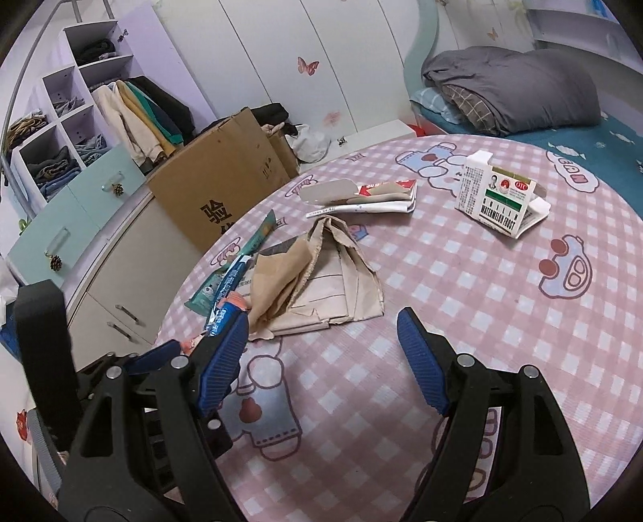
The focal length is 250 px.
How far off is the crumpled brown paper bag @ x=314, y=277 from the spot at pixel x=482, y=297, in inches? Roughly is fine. 5 in
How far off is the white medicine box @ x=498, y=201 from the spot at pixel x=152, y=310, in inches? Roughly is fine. 39 in
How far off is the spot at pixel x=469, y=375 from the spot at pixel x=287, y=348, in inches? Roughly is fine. 6 in
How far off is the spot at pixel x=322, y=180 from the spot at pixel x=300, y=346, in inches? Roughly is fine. 10 in
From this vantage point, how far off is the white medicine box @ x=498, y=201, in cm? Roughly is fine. 15 cm
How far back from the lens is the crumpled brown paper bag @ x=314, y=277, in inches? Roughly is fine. 8 in
